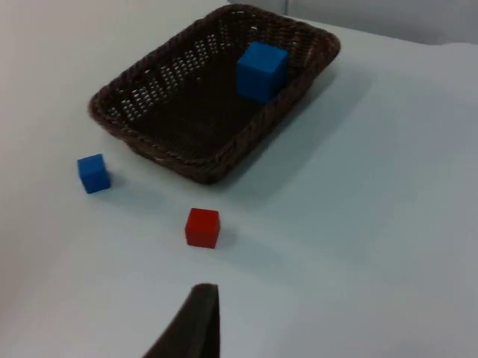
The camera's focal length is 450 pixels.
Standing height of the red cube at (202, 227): 29 millimetres
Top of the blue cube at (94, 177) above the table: 30 millimetres
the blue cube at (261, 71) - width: 67 millimetres
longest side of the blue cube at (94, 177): 41 millimetres
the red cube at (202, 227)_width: 33 millimetres
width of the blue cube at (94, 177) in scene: 28 millimetres
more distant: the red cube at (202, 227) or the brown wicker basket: the brown wicker basket
